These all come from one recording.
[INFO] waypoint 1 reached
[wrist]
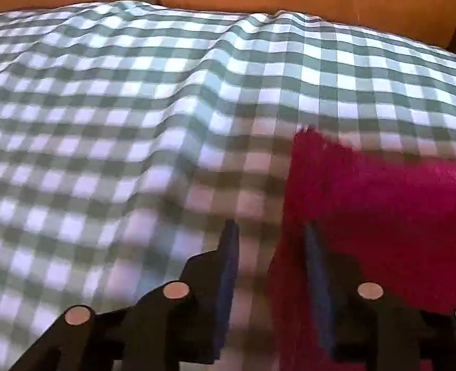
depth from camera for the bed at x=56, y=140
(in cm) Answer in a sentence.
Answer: I'd estimate 21.6 centimeters.
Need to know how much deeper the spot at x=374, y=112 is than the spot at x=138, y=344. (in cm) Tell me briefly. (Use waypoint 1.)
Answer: Around 15.0 centimeters, I think.
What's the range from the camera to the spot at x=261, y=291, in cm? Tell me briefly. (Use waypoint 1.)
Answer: About 15.4 centimeters from the camera.
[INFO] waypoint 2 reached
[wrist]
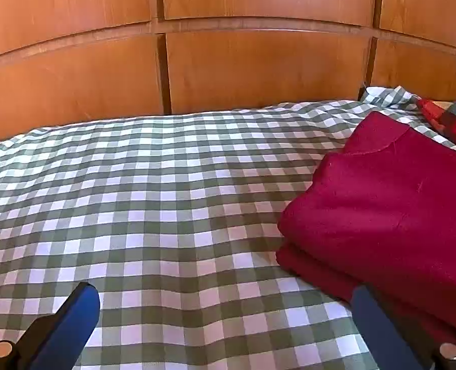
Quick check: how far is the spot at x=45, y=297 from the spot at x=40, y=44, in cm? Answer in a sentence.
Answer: The distance is about 41.9 centimeters.
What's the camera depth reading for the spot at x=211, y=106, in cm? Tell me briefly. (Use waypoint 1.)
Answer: 21.8 centimeters.
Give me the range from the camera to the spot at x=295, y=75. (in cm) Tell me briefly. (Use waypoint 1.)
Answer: Roughly 23.6 centimeters from the viewpoint.
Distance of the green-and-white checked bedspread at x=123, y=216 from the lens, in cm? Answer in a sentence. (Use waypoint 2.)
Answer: The green-and-white checked bedspread at x=123, y=216 sits about 27.6 centimeters away.
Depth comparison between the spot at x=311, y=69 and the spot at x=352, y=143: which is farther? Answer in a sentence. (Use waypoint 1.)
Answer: The spot at x=311, y=69, it's more distant.
